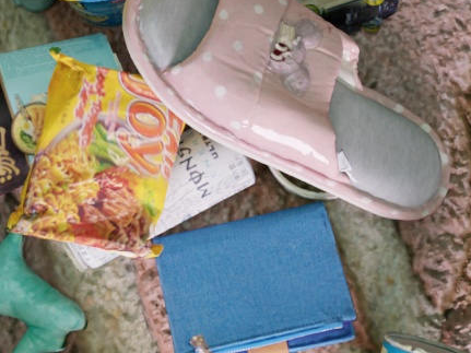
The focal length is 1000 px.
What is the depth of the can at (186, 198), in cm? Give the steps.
Edge pixels: (62, 247), (237, 152)
Real size ≈ 14.5 cm
Size in the image = √((237 - 62)² + (247 - 152)²) = 199 px
Distance = focal length · real size / size in the image = 1000 · 14.5 / 199 = 72.9 cm
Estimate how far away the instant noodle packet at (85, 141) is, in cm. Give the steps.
Edge pixels: (122, 70), (79, 244)
Real size ≈ 12.0 cm
Size in the image = √((122 - 79)² + (244 - 70)²) = 179 px
Distance = focal length · real size / size in the image = 1000 · 12.0 / 179 = 67.0 cm
